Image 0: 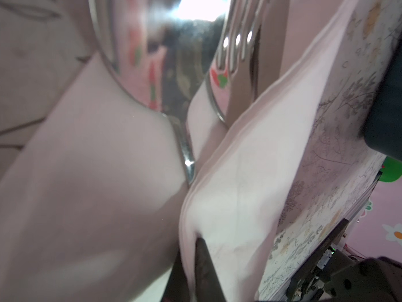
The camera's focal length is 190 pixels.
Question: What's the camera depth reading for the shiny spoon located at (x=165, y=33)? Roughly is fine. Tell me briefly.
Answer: Maybe 2 in.

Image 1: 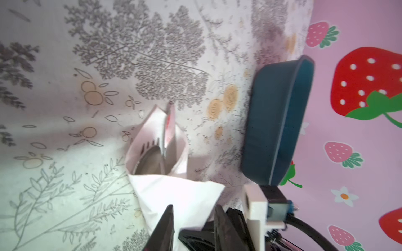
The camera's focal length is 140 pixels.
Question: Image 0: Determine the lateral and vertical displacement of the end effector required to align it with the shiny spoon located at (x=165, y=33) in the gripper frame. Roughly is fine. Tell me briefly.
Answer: Go 0 in to the left and 3 in up.

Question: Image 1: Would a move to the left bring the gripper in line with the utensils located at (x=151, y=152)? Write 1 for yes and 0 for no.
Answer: 1

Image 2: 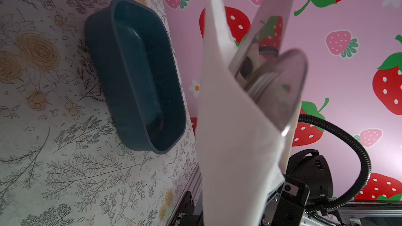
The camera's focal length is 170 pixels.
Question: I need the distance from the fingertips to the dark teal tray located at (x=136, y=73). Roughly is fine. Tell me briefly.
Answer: 14 in from the fingertips.

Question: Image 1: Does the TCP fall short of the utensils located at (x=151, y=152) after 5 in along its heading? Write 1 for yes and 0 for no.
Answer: 0

